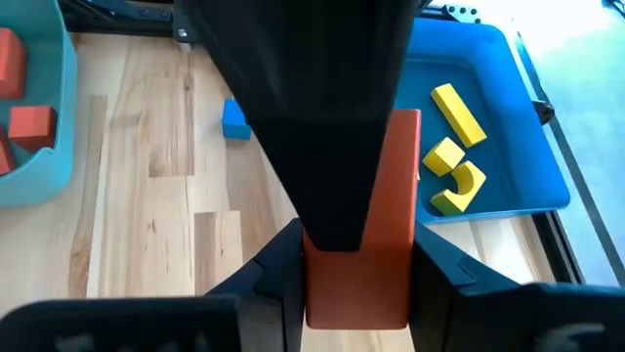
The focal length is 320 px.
Suppose a straight sweep across the picture passes the red block at 33,118 and then the yellow block at 456,112. Does it end on the left or right side?

right

If the red-orange block at 7,161 and the yellow block at 456,112 traded places, would the red-orange block at 7,161 then be on the left or right of the yellow block at 456,112 in the photo?

right

Of two statements, 'the red block at 33,118 is left of the centre' and 'the red block at 33,118 is right of the centre', which is false, the first or the second?

the second

For someone standing across from the camera and looking straight back at it, is the blue block at 237,131 to the left or right of the red-orange block at 7,161?

left

